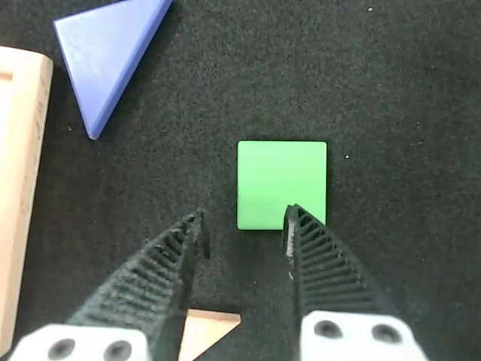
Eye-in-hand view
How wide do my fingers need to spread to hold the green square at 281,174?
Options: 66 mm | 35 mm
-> 35 mm
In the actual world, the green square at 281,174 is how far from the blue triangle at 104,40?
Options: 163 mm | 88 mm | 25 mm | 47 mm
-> 88 mm
